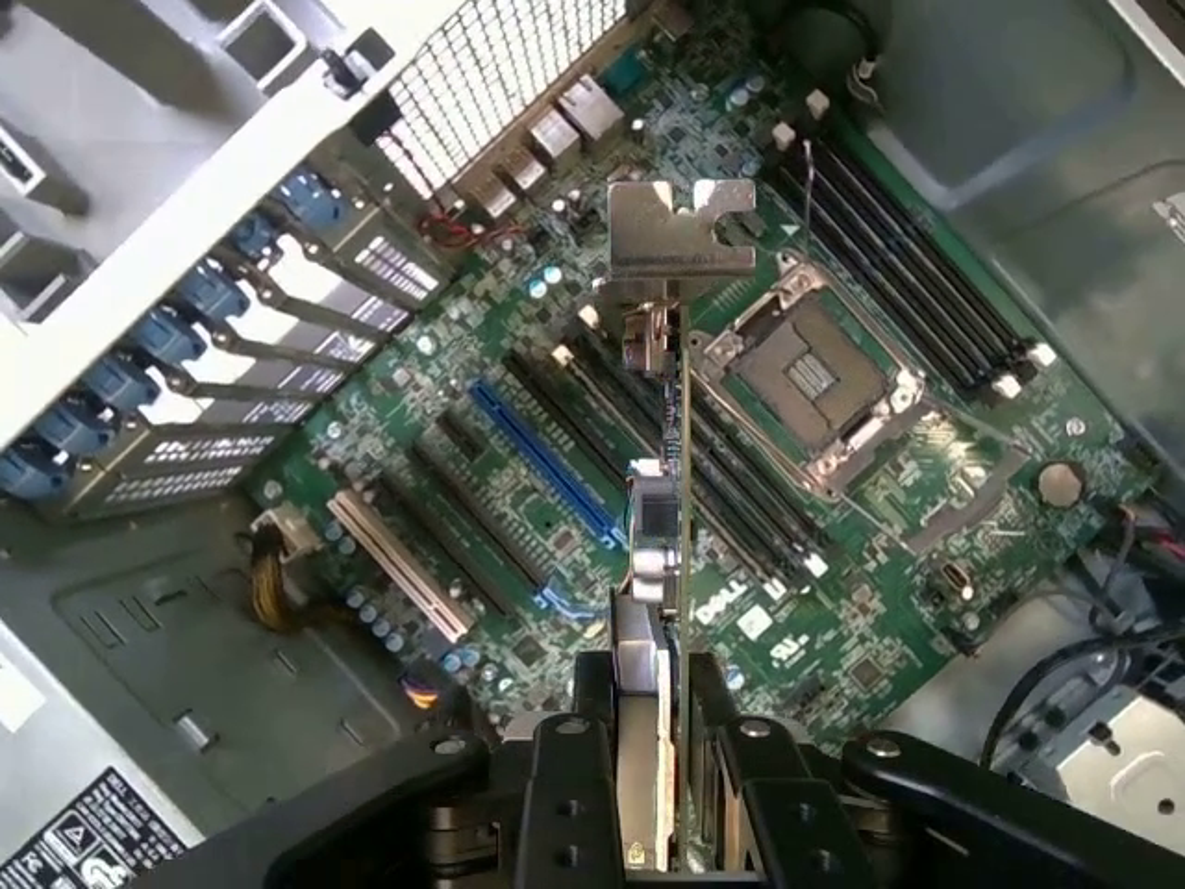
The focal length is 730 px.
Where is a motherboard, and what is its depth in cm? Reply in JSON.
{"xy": [902, 462], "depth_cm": 33.1}
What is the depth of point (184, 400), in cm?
23.9
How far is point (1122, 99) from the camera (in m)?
0.21
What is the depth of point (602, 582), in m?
0.34
